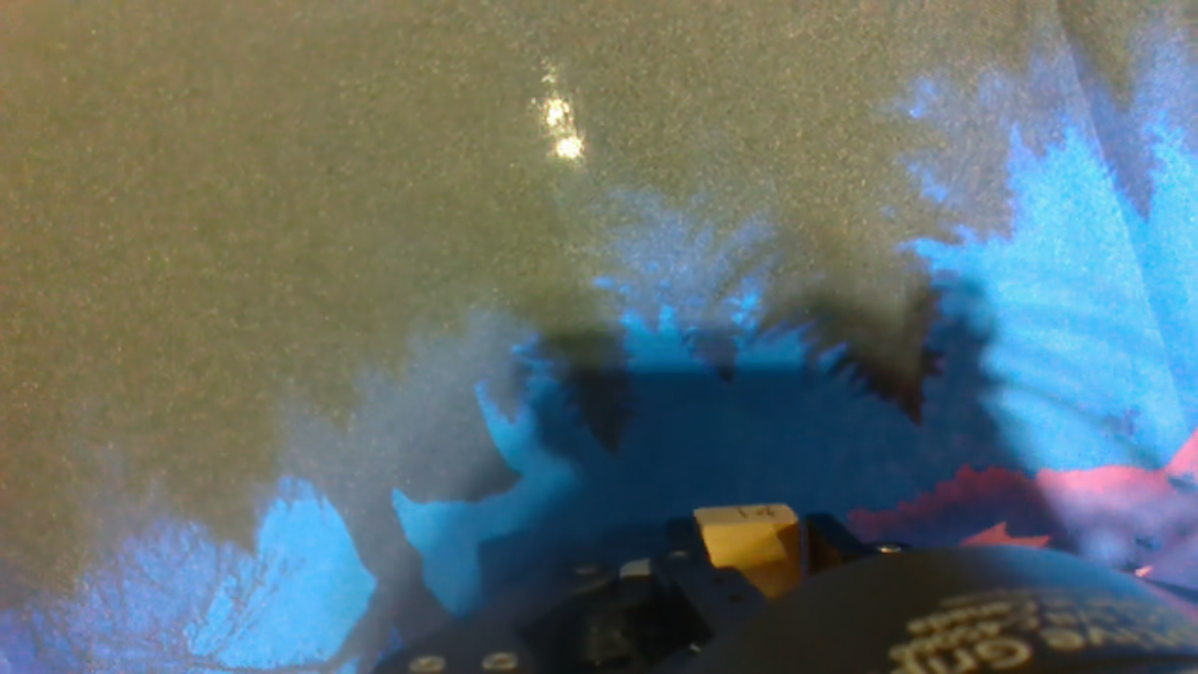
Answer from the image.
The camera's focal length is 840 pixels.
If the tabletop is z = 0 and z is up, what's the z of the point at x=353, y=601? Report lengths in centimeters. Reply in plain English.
Measured up from the tabletop, the point at x=353, y=601 is at 0.0 cm.

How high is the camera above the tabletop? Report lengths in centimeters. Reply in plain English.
The lens's height over the tabletop is 23.9 cm.

